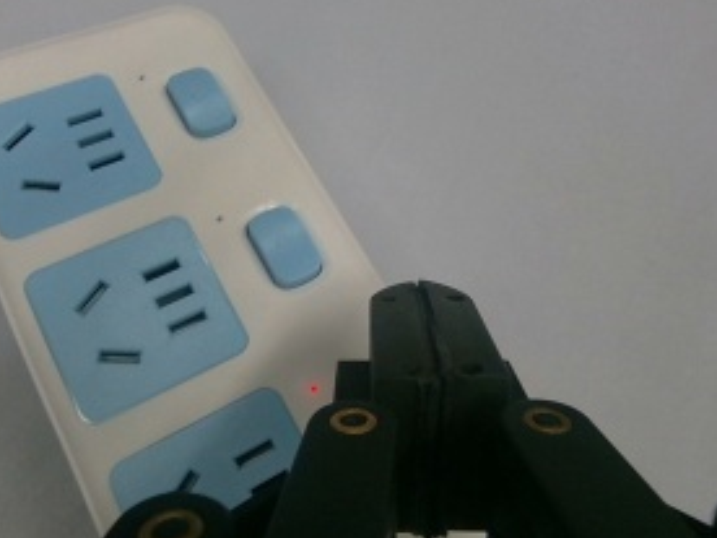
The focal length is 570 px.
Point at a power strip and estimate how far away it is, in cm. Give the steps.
Location: (183, 271)
Opposite edges: (12, 320), (324, 191)
Apparent span = sqrt((324 - 12)^2 + (320 - 191)^2) = 338 px
Actual span: about 6.9 cm
Depth = focal length * actual span / apparent span = 570 * 6.9 / 338 = 11.6 cm
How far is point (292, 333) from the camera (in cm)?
11.6
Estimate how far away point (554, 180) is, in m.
0.178
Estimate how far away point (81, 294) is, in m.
0.112
